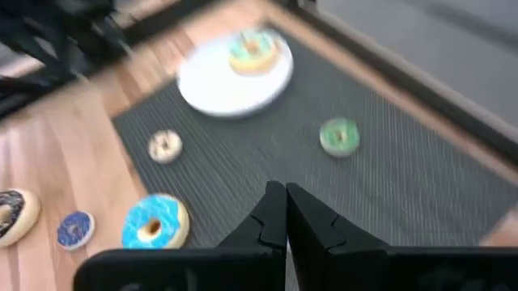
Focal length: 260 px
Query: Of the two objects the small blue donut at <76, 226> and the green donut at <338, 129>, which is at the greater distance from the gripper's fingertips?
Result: small blue donut
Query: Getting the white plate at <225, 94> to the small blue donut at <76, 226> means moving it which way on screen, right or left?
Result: left
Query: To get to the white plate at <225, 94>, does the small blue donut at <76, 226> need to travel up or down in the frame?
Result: up
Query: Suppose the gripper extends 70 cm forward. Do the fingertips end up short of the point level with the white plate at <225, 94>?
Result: No
